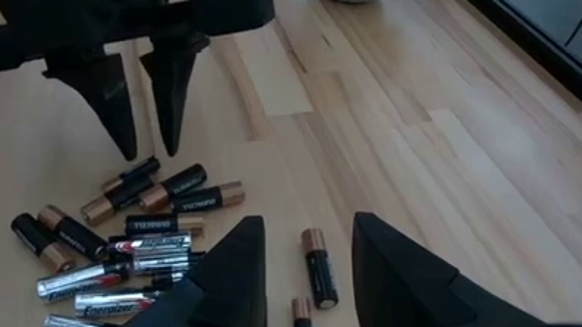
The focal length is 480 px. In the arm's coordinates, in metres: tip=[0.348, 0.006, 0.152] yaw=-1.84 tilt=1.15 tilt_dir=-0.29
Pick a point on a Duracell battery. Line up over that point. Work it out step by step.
Duracell battery: at (35, 235)
Spot straight below the gripper: below the image
Gap right in the image ≈ -0.134 m
Gap up in the image ≈ 0.102 m
Image right, in the arm's axes = (cos(yaw), sin(yaw)) = (cos(-1.84), sin(-1.84)) = (-0.266, -0.964)
Image up, in the arm's axes = (-sin(yaw), cos(yaw)) = (0.964, -0.266)
Move = gap right · image right + gap up · image up = -0.134 · (-0.266, -0.964) + 0.102 · (0.964, -0.266) = (0.134, 0.102) m
Goal = tip + move = (0.348, 0.006) + (0.134, 0.102) = (0.482, 0.108) m
Length of the move = √(0.134² + 0.102²) = 0.168 m
Lined up before the move (within 0.02 m)? 0.168 ≥ 0.02, so no
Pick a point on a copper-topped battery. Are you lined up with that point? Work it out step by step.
Copper-topped battery: at (97, 211)
Spot straight below the gripper: below the image
Gap right in the image ≈ -0.103 m
Gap up in the image ≈ 0.124 m
Image right, in the arm's axes = (cos(yaw), sin(yaw)) = (cos(-1.84), sin(-1.84)) = (-0.266, -0.964)
Image up, in the arm's axes = (-sin(yaw), cos(yaw)) = (0.964, -0.266)
Move = gap right · image right + gap up · image up = -0.103 · (-0.266, -0.964) + 0.124 · (0.964, -0.266) = (0.147, 0.066) m
Goal = tip + move = (0.348, 0.006) + (0.147, 0.066) = (0.495, 0.072) m
Length of the move = √(0.147² + 0.066²) = 0.161 m
Lined up (within 0.02 m)? 0.161 ≥ 0.02, so no
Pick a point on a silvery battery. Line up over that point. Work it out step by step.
Silvery battery: at (110, 304)
Spot straight below the gripper: below the image
Gap right in the image ≈ -0.081 m
Gap up in the image ≈ 0.062 m
Image right, in the arm's axes = (cos(yaw), sin(yaw)) = (cos(-1.84), sin(-1.84)) = (-0.266, -0.964)
Image up, in the arm's axes = (-sin(yaw), cos(yaw)) = (0.964, -0.266)
Move = gap right · image right + gap up · image up = -0.081 · (-0.266, -0.964) + 0.062 · (0.964, -0.266) = (0.081, 0.062) m
Goal = tip + move = (0.348, 0.006) + (0.081, 0.062) = (0.429, 0.068) m
Length of the move = √(0.081² + 0.062²) = 0.102 m
Lined up before the move (within 0.02 m)? 0.102 ≥ 0.02, so no
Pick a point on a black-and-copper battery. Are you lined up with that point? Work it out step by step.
Black-and-copper battery: at (225, 195)
Spot straight below the gripper: below the image
Gap right in the image ≈ -0.024 m
Gap up in the image ≈ 0.143 m
Image right, in the arm's axes = (cos(yaw), sin(yaw)) = (cos(-1.84), sin(-1.84)) = (-0.266, -0.964)
Image up, in the arm's axes = (-sin(yaw), cos(yaw)) = (0.964, -0.266)
Move = gap right · image right + gap up · image up = -0.024 · (-0.266, -0.964) + 0.143 · (0.964, -0.266) = (0.144, -0.015) m
Goal = tip + move = (0.348, 0.006) + (0.144, -0.015) = (0.492, -0.009) m
Length of the move = √(0.144² + (-0.015)²) = 0.145 m
Lined up (within 0.02 m)? 0.145 ≥ 0.02, so no
